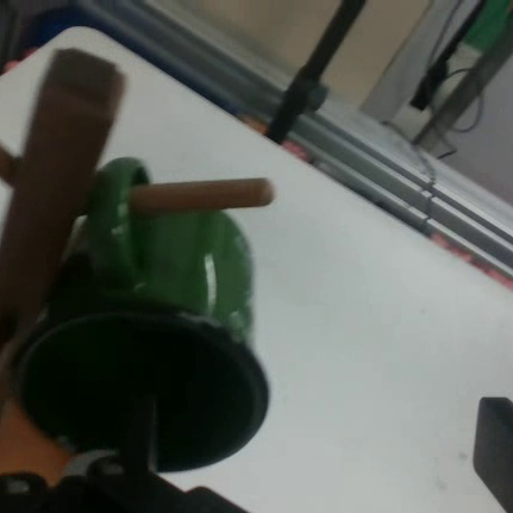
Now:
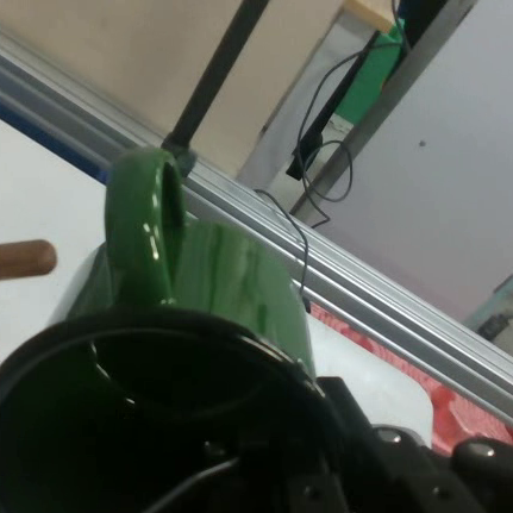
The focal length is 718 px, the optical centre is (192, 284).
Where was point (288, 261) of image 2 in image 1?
[412, 192]
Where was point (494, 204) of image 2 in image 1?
out of view
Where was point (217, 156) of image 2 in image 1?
[345, 89]
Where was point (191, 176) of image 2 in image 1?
[319, 111]
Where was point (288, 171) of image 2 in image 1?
[412, 102]
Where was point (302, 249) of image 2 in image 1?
[427, 181]
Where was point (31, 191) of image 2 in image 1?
[175, 128]
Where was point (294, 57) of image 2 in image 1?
out of view
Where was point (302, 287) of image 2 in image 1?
[427, 219]
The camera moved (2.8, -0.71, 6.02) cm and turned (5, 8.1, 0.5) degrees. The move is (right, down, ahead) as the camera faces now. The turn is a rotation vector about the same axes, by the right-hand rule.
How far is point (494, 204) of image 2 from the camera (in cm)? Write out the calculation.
Match in image 1: out of view, so can't triangulate
Depth ≈ 102.4 cm
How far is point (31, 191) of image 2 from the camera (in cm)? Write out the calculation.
Match in image 1: (175, 128)
Lens distortion: small
With the camera's turn undone = (175, 128) rotated by (-5, -8.1, -0.5) degrees = (72, 192)
Shift in x = 72 − 31 = 41 px
Pixels from centre = 72 − 192 = -120 px
Depth = (focal length × move right − pixels from centre × move ahead) / shift = (718 × 2.8 − (-120) × 6.02) / 41 = (2010.4 − (-722.4)) / 41 = 2732.8 / 41 = 66.7 cm
